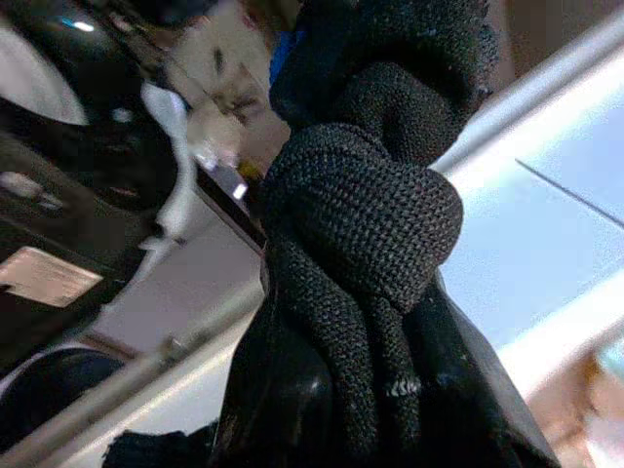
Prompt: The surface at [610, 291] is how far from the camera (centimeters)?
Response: About 24.5 cm from the camera.

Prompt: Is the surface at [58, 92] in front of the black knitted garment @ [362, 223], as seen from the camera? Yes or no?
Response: no

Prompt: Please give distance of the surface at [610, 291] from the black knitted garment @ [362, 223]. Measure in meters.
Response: About 0.262 m.

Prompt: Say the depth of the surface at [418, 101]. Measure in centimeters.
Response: Maybe 7.8 cm.

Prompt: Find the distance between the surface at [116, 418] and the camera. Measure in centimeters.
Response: It's about 36.0 cm away.

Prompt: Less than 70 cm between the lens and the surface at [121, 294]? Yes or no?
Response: yes

